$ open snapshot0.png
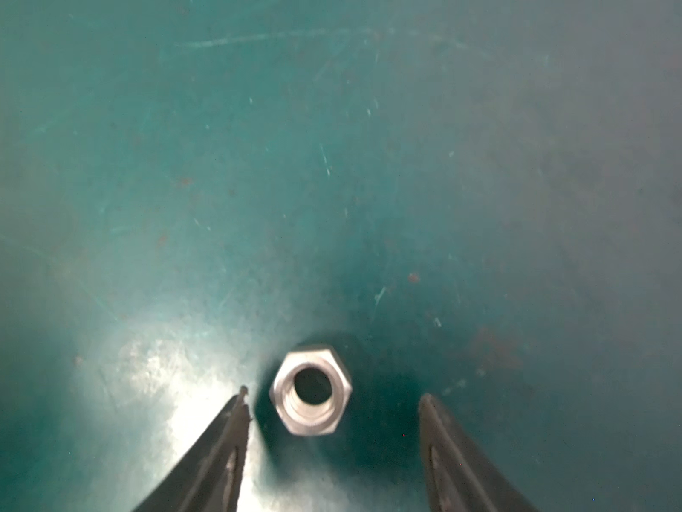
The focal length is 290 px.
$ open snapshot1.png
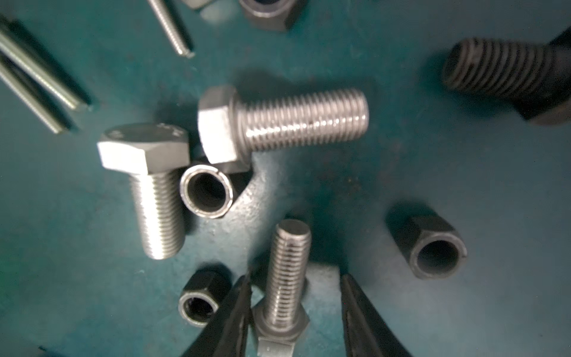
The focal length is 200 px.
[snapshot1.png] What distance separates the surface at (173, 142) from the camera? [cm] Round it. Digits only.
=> 7
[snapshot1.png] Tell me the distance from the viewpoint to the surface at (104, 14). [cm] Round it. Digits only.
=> 7
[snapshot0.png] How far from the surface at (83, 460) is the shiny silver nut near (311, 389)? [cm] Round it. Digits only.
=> 9
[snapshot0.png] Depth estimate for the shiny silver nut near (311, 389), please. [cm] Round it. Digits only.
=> 10
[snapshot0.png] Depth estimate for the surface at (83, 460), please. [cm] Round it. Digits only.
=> 10
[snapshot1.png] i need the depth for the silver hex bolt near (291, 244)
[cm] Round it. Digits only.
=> 8
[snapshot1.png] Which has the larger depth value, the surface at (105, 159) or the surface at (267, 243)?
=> surface at (267, 243)
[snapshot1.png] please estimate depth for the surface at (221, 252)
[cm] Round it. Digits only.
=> 10
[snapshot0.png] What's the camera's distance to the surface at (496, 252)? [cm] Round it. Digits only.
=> 11
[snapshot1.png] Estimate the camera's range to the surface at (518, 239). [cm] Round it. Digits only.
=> 8
